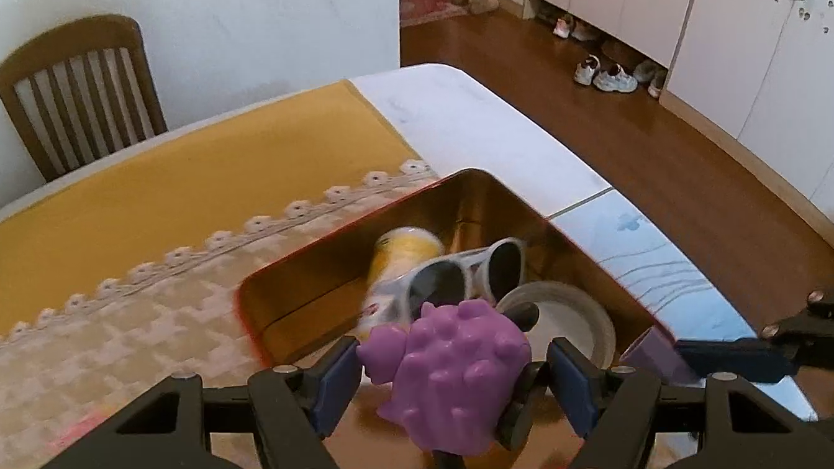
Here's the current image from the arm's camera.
Measuring x from the photo's centre, increasing to the left, is the white tape roll's horizontal error positive or negative?
negative
If the photo were rotated 360 degrees, which side would the white tape roll end up on, left or right?
right
Comparing closeness to the camera, which of these claims is accurate: the purple spiky toy is nearer or the white tape roll is nearer?
the purple spiky toy is nearer
